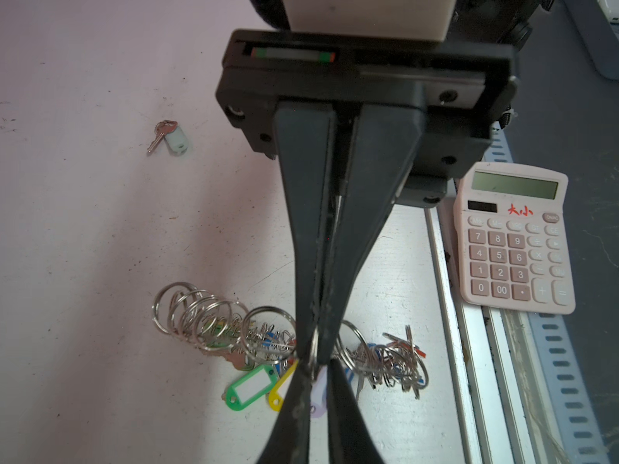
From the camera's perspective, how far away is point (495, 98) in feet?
0.29

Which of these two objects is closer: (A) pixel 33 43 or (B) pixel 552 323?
(B) pixel 552 323

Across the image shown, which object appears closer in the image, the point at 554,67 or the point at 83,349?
the point at 83,349

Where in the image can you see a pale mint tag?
(170, 137)

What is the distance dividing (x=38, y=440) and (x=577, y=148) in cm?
67.6

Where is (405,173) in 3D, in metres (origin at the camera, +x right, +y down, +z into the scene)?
(0.031, -0.018, 0.083)

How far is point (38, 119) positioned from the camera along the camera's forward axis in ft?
1.13

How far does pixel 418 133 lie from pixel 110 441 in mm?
315

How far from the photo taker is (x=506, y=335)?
26.4 cm

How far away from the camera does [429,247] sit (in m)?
0.30

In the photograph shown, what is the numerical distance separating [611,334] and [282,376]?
345 millimetres

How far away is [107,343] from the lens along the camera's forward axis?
25.3cm

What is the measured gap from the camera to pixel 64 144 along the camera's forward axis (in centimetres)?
33.2

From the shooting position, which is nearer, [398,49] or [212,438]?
[398,49]

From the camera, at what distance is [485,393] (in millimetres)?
247

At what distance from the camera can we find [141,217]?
300 millimetres

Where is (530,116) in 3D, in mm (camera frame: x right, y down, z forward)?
(332, -161, 374)

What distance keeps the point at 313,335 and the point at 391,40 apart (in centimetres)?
9.8
